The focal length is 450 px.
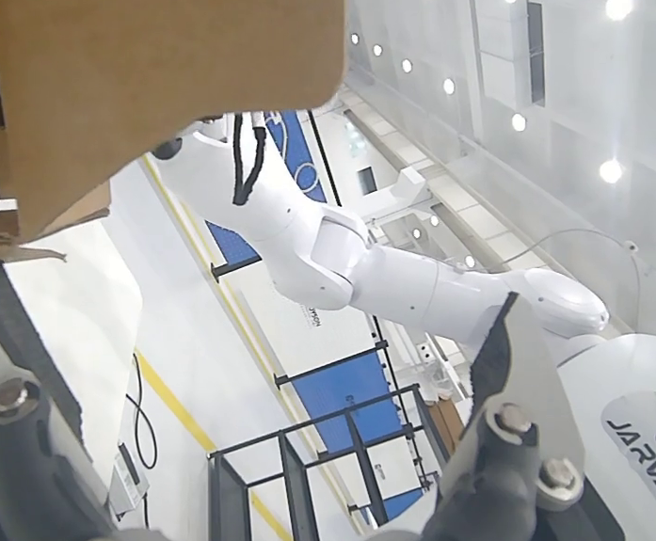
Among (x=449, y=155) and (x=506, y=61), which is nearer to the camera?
(x=506, y=61)

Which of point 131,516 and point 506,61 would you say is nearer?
point 131,516

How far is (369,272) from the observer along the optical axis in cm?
49.8

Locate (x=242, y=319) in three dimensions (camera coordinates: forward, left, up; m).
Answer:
(3.739, 0.719, -0.411)

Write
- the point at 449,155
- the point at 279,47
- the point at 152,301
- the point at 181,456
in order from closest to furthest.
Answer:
the point at 279,47 < the point at 181,456 < the point at 152,301 < the point at 449,155

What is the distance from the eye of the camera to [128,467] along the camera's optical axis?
54.15 inches

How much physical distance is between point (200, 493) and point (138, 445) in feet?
1.640

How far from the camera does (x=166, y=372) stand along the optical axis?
2.080 metres

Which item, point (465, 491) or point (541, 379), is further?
point (541, 379)

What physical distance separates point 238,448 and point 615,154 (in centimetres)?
416.8

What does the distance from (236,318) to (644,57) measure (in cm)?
385.5

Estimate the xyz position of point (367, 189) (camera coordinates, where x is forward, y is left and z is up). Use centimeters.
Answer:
(607.0, -51.2, 106.7)

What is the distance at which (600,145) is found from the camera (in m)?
4.412

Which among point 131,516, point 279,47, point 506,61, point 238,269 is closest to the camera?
point 279,47

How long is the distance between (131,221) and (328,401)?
246.5cm

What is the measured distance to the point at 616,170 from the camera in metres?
4.335

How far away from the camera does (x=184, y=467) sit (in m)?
1.905

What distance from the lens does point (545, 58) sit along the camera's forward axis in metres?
4.575

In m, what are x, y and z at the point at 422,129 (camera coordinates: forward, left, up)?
(6.590, -1.327, 2.004)

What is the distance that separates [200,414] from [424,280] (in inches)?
80.96

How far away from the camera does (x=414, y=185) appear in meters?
6.129

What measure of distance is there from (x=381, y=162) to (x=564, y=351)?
19.797ft

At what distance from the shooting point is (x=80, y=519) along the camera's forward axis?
6.0 centimetres
